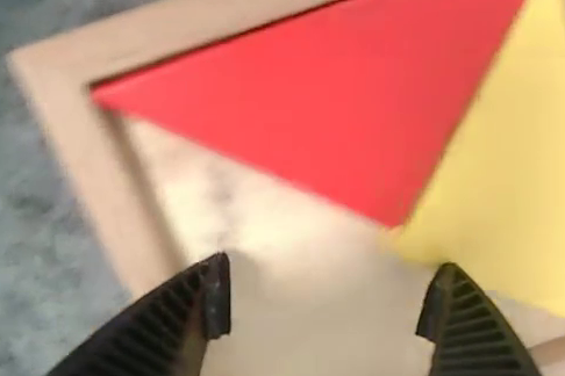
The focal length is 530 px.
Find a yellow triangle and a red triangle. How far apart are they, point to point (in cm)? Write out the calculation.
Yellow triangle: at (512, 208), depth ~ 12.3 cm
Red triangle: at (343, 98), depth ~ 11.1 cm
Gap in the image plane ~ 4.7 cm
Depth gap = 12.3 - 11.1 = 1.2 cm
Distance = sqrt(gap in the image plane**2 + depth gap**2) = sqrt(4.7**2 + 1.2**2) = 4.9 cm
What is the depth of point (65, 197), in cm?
11.8
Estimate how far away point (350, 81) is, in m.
0.110
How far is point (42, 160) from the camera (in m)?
0.115
